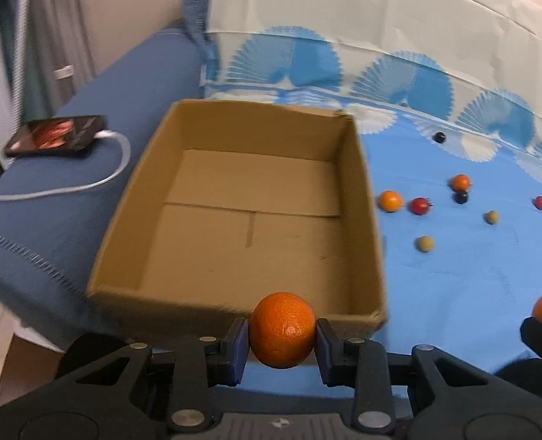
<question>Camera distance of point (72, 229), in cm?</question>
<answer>30.5 cm from the camera.</answer>
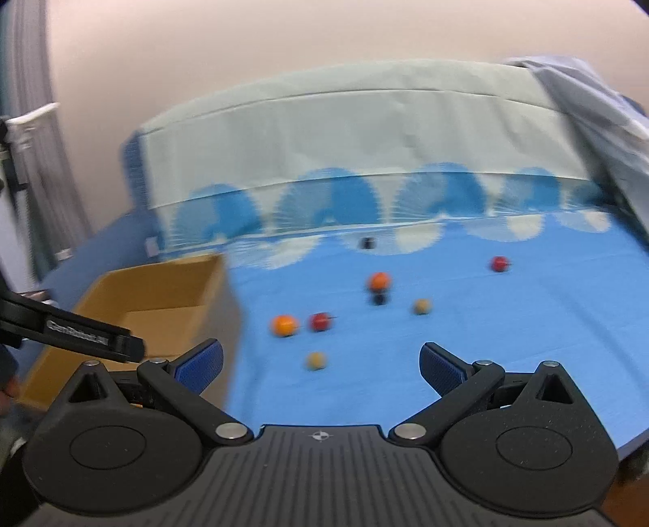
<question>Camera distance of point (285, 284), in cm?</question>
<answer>61.7 cm from the camera.</answer>
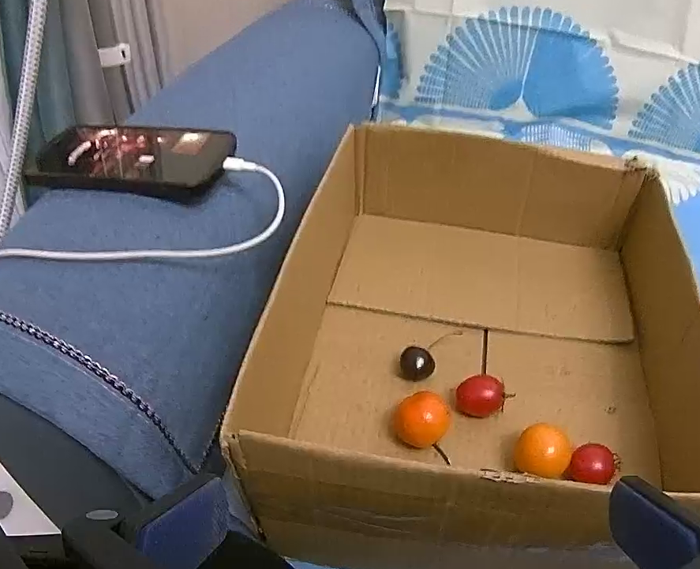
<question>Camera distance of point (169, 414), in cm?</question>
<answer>32.2 cm from the camera.</answer>
